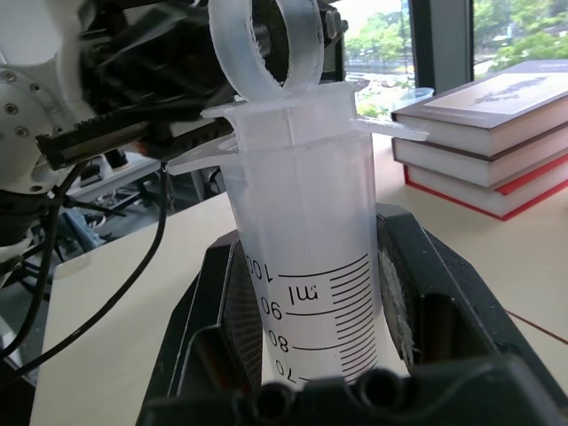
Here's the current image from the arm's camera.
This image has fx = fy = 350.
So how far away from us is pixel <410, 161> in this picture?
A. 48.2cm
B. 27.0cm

A. 48.2cm

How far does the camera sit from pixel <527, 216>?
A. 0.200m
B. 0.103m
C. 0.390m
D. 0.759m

C. 0.390m

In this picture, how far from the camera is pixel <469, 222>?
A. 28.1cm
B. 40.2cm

B. 40.2cm

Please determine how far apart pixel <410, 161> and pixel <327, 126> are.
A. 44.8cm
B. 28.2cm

A. 44.8cm

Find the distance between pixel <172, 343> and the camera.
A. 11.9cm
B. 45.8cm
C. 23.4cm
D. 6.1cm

D. 6.1cm

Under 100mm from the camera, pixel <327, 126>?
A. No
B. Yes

B. Yes

